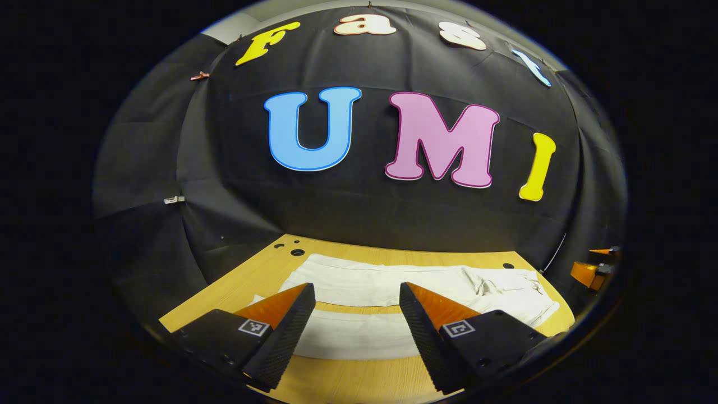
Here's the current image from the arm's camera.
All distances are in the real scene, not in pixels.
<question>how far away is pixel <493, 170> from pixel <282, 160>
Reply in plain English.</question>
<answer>Estimated: 71.0 cm.</answer>
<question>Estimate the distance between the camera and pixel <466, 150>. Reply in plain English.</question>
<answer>Estimated at 45.3 cm.</answer>
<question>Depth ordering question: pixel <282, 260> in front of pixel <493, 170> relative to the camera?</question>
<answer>No.</answer>
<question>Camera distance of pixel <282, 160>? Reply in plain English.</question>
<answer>The camera is 55.3 cm from pixel <282, 160>.</answer>
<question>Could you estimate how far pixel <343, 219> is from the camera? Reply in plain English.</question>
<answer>Looks like 65.5 cm.</answer>
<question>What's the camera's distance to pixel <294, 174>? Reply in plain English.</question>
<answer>Around 58.1 cm.</answer>
